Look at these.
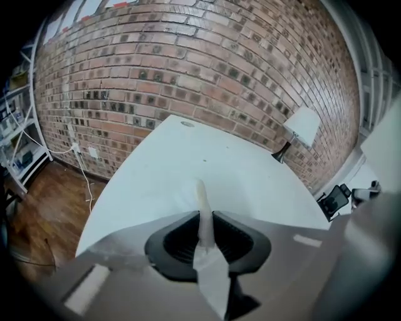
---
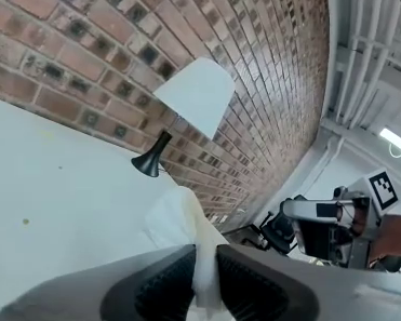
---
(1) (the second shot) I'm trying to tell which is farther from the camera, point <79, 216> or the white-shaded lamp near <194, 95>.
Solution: white-shaded lamp near <194, 95>
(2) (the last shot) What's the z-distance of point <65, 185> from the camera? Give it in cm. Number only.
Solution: 21.7
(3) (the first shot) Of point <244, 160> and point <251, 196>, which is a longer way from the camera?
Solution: point <244, 160>
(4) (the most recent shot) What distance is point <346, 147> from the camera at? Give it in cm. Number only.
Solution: 238.7
